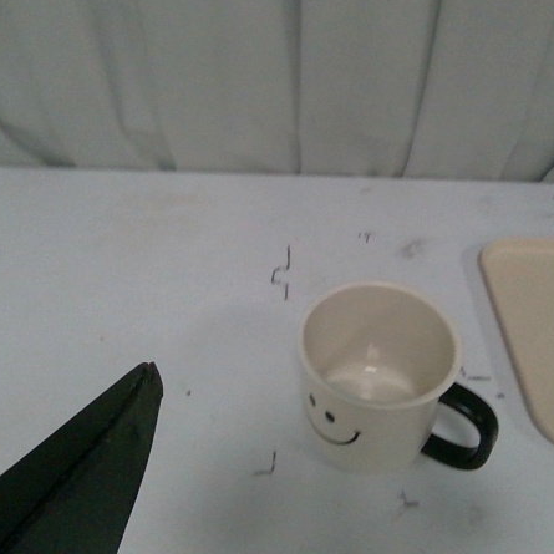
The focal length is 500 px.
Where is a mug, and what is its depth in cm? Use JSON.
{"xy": [380, 360], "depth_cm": 37.0}
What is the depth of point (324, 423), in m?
0.29
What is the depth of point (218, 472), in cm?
31.3
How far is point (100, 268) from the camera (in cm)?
46.1
